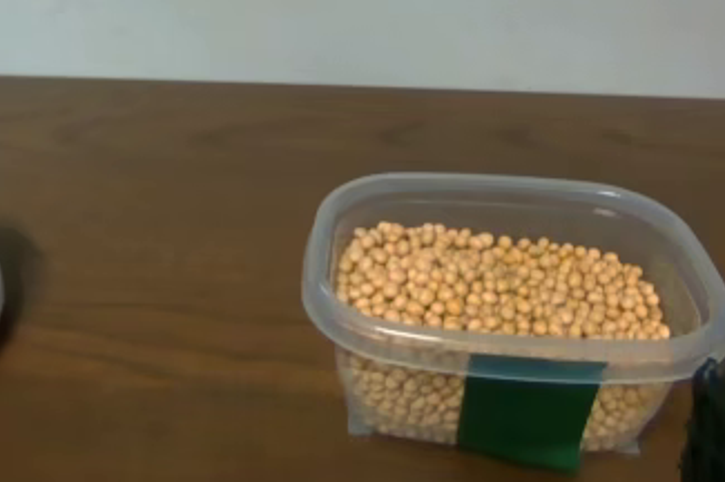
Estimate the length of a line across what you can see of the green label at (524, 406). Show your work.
Physical span: about 4.6 cm
Opposite edges: (464, 395), (587, 419)
Span in pixels = sqrt((587 - 464)^2 + (419 - 395)^2) = 125 px
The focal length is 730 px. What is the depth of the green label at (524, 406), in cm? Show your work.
Distance from the camera = focal length * physical span / span in pixels = 730 * 4.6 / 125 = 26.9 cm
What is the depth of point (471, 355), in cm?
25.1
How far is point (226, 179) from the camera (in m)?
0.491
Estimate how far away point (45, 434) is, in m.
0.313
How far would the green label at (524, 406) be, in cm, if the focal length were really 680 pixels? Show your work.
Distance from the camera = focal length * physical span / span in pixels = 680 * 4.6 / 125 = 25.0 cm
